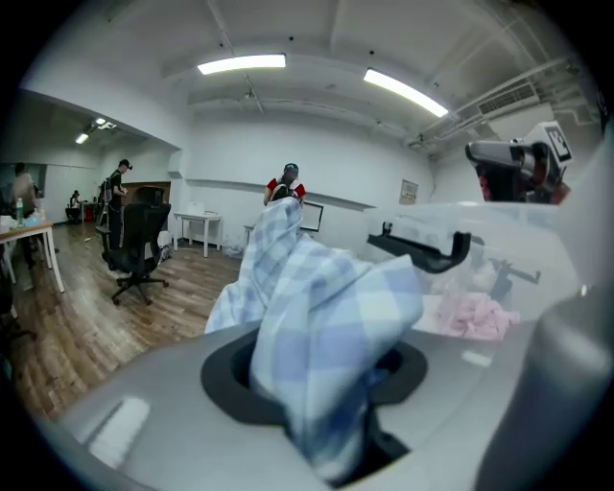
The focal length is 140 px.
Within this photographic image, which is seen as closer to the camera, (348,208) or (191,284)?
(191,284)

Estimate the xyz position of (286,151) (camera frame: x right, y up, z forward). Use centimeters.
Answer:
(-45.8, 176.1, 244.2)

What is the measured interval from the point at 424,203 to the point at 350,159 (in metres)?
1.943

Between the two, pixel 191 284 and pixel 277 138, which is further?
pixel 277 138

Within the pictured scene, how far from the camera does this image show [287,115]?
7.378 feet

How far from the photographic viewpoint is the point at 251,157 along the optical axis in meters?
2.441

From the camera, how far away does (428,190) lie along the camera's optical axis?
262.5cm

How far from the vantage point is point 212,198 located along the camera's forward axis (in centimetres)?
264.8

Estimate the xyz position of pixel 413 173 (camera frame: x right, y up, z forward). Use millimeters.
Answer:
(2233, 1554, 2545)

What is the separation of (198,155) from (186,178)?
0.566 m

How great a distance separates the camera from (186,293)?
1235 millimetres

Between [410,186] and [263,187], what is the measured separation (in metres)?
3.054

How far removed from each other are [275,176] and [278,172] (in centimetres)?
10.6

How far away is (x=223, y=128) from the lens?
2230 mm

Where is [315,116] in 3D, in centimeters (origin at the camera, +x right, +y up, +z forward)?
(8.9, 250.8, 227.1)

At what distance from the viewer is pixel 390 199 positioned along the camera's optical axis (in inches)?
106.03

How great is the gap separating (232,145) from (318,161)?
175.6 cm

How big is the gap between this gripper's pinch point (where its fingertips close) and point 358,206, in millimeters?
2963

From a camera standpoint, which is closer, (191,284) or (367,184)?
(191,284)

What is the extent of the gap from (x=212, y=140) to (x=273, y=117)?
1366 mm

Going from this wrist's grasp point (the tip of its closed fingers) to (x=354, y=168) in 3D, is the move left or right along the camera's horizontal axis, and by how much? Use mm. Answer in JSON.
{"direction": "right", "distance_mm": 839}

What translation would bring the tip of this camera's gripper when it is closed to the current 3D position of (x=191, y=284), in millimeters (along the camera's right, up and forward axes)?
(-1442, -424, 1309)

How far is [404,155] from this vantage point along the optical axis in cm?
246.4

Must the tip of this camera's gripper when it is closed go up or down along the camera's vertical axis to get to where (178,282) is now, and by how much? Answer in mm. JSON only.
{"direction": "down", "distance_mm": 408}

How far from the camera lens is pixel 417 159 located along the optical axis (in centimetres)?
247.5
